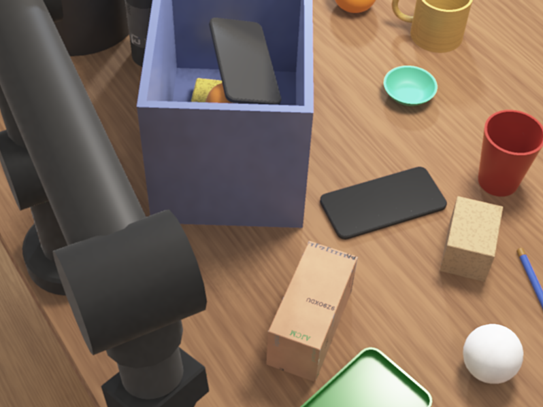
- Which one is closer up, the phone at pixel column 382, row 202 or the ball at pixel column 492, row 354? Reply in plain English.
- The nearer one is the ball.
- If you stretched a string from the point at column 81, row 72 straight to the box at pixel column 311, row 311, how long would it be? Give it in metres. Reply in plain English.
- 0.57 m
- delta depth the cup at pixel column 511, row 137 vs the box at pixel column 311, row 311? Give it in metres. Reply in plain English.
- 0.20 m.
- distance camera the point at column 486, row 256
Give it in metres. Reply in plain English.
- It's roughly 1.14 m from the lens.
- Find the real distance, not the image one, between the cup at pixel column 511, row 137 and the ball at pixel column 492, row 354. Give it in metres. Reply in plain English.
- 0.34 m
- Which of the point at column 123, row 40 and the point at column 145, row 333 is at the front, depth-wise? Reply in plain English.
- The point at column 145, row 333 is in front.
